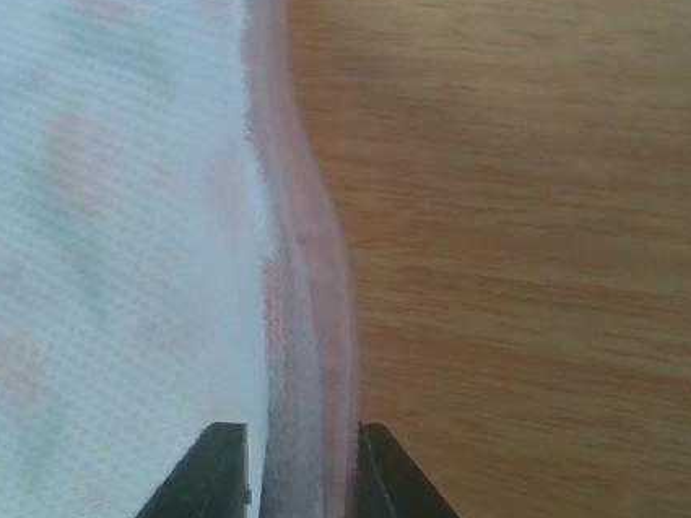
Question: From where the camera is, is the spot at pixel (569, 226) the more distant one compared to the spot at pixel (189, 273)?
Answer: no

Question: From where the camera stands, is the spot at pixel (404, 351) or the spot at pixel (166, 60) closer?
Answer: spot at pixel (404, 351)

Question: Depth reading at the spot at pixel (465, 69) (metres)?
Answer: 0.129

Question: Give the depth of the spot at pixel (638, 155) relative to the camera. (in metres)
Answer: 0.119

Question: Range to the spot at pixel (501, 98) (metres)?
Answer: 0.127

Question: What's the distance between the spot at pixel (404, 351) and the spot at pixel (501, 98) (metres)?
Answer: 0.053

